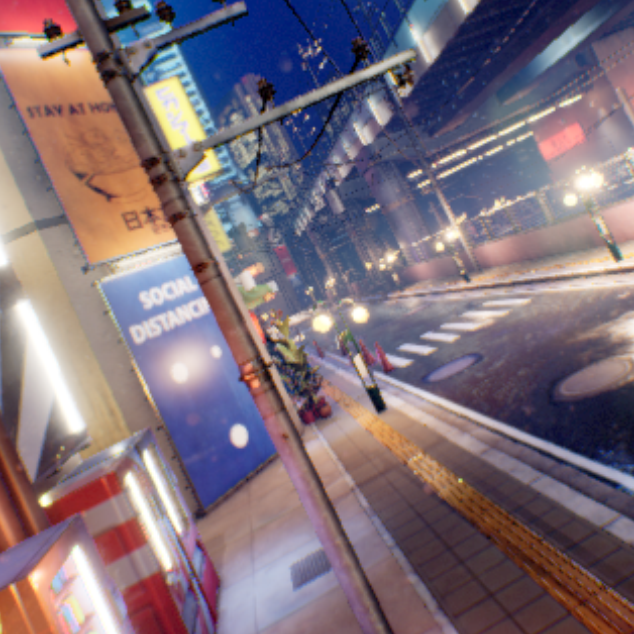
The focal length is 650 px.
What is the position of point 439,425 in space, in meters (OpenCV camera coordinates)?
(1.86, 1.58, 10.17)

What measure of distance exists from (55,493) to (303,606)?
263 centimetres

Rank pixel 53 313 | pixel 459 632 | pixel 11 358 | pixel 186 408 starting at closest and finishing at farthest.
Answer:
pixel 459 632, pixel 11 358, pixel 53 313, pixel 186 408

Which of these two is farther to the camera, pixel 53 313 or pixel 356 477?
pixel 53 313

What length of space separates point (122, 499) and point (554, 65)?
3684 centimetres

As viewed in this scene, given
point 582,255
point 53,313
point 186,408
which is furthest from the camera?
point 582,255

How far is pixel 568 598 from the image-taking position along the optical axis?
489 centimetres

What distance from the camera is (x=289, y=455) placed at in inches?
200

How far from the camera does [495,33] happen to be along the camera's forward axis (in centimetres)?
2822

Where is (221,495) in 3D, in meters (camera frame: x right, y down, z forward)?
(-1.69, 3.05, 11.88)

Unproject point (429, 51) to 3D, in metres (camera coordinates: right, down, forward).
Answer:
(5.03, -12.02, 27.74)

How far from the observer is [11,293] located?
756 cm

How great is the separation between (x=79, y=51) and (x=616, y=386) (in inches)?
449

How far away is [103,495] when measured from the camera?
235 inches

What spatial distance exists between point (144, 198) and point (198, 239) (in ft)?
26.8

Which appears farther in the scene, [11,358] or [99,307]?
[99,307]

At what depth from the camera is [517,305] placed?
17564 mm

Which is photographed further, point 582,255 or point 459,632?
point 582,255

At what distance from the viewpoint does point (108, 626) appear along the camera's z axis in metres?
4.56

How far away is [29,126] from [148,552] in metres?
8.33

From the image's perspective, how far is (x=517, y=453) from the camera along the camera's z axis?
8270 mm

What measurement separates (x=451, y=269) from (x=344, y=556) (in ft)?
91.4

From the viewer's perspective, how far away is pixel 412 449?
9.68 metres
